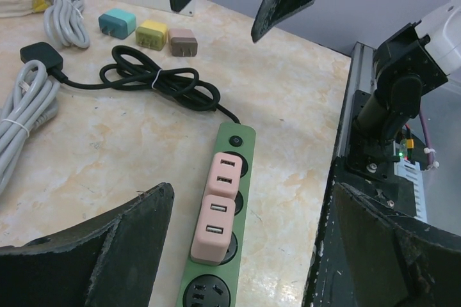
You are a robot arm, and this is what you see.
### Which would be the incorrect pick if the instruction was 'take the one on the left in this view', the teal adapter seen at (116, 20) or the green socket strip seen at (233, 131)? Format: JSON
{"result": "the green socket strip"}

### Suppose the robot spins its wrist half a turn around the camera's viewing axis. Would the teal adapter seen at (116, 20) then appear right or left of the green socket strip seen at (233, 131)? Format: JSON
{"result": "right"}

